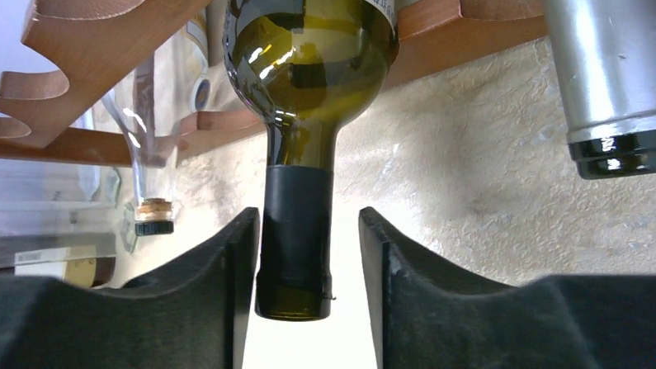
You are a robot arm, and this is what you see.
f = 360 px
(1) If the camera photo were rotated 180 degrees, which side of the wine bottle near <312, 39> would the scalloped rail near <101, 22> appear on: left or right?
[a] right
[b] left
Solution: a
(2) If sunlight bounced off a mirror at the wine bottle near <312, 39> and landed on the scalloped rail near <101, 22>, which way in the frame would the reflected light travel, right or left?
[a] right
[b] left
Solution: b
